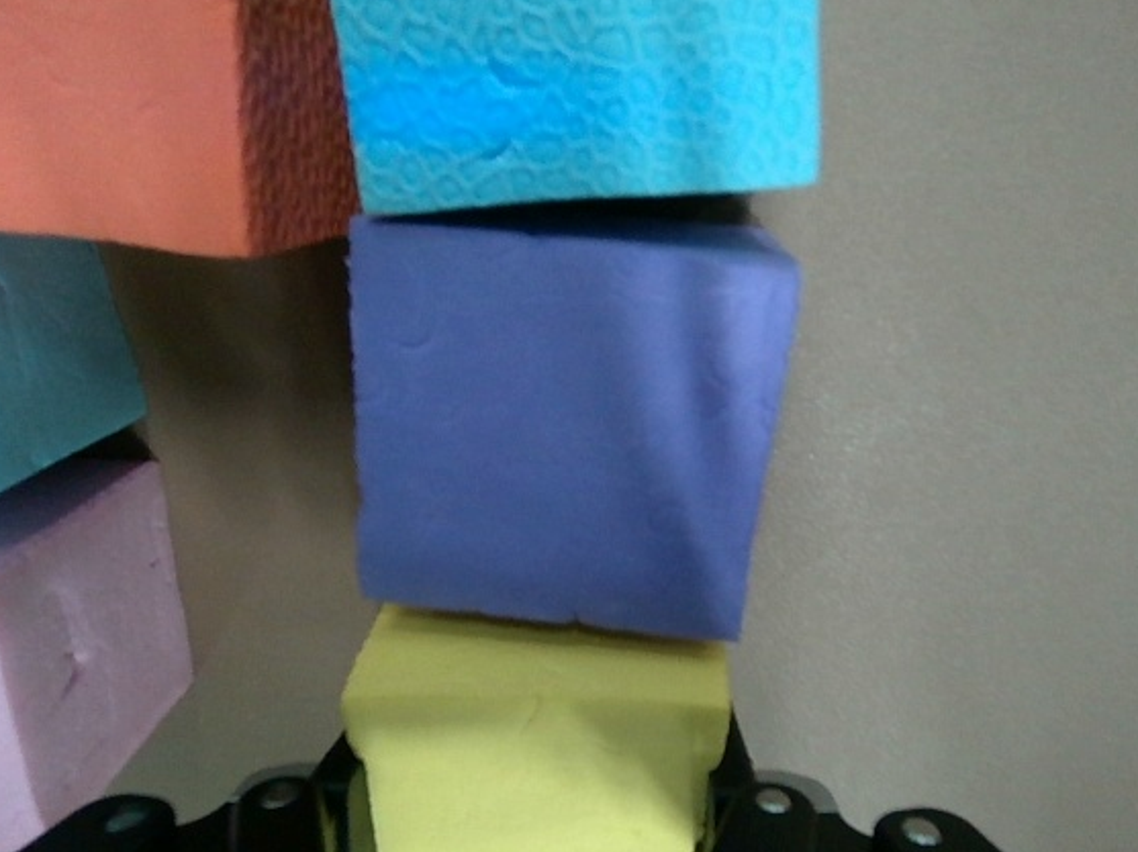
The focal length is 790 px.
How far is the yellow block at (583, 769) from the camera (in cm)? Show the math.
Physical size ≈ 5.7 cm
Opposite edges: (362, 769), (714, 769)
Size in pixels = 714 − 362 = 352 px
Distance = focal length × physical size ÷ size in pixels = 790 × 5.7 ÷ 352 = 12.8 cm
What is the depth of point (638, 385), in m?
0.110
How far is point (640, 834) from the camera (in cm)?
13.0
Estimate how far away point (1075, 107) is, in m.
0.144
